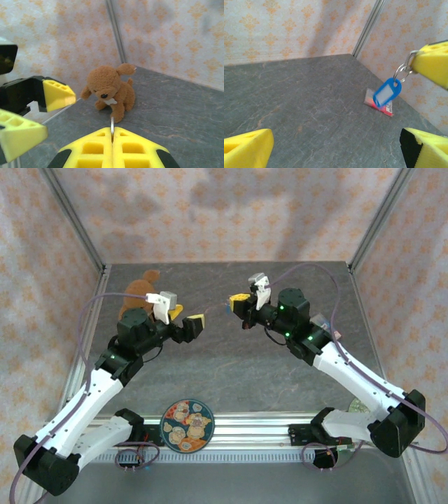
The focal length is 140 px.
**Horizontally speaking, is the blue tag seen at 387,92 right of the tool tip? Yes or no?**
Yes.

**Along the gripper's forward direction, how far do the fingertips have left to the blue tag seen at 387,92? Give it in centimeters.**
About 7.5 centimetres along the axis.

